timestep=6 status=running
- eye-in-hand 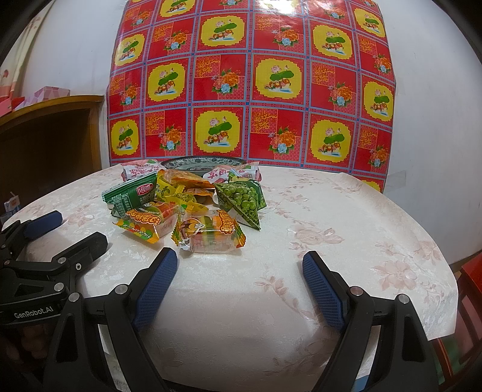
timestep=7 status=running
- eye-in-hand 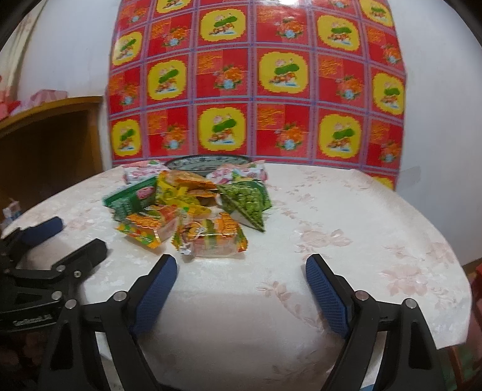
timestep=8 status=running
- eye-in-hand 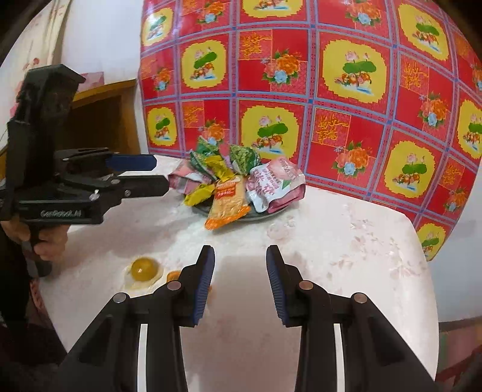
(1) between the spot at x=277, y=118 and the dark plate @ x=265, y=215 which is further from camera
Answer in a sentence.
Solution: Ranking the spot at x=277, y=118 and the dark plate @ x=265, y=215 by depth, the farther comes out as the spot at x=277, y=118.
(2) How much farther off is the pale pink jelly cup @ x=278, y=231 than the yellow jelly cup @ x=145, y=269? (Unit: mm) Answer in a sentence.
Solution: The offset in depth of the pale pink jelly cup @ x=278, y=231 relative to the yellow jelly cup @ x=145, y=269 is 73 mm.
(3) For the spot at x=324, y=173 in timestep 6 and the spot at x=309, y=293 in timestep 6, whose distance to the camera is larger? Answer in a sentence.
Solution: When the spot at x=324, y=173 in timestep 6 and the spot at x=309, y=293 in timestep 6 are compared by camera distance, the farther is the spot at x=324, y=173 in timestep 6.
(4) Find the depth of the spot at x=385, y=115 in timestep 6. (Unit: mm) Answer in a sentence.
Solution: The camera sees the spot at x=385, y=115 in timestep 6 at a depth of 364 mm.
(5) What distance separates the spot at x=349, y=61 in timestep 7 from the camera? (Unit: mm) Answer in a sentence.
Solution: The camera is separated from the spot at x=349, y=61 in timestep 7 by 333 mm.
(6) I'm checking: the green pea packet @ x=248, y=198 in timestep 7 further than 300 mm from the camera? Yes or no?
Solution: no
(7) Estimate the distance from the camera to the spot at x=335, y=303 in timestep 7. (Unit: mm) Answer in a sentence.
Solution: The camera is separated from the spot at x=335, y=303 in timestep 7 by 69 mm.
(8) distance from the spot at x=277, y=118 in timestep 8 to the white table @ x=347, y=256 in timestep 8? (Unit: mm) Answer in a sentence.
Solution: From the spot at x=277, y=118 in timestep 8 to the white table @ x=347, y=256 in timestep 8 it is 261 mm.
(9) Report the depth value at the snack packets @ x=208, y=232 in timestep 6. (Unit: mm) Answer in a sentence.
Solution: The depth of the snack packets @ x=208, y=232 in timestep 6 is 122 mm.
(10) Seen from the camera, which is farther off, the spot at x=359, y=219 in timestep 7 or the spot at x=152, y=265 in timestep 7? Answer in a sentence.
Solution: Of the spot at x=359, y=219 in timestep 7 and the spot at x=152, y=265 in timestep 7, the camera is farther from the spot at x=359, y=219 in timestep 7.
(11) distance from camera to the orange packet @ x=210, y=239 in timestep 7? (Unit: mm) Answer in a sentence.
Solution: The range from the camera to the orange packet @ x=210, y=239 in timestep 7 is 124 mm.
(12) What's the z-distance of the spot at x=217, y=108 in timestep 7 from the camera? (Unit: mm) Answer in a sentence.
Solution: Seen from the camera, the spot at x=217, y=108 in timestep 7 lies at a depth of 430 mm.
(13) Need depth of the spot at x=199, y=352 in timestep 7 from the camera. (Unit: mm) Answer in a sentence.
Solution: The distance between the lens and the spot at x=199, y=352 in timestep 7 is 65 mm.
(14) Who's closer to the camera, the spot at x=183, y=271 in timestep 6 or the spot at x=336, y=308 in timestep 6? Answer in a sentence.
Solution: Of the spot at x=183, y=271 in timestep 6 and the spot at x=336, y=308 in timestep 6, the one in front from the camera's view is the spot at x=336, y=308 in timestep 6.
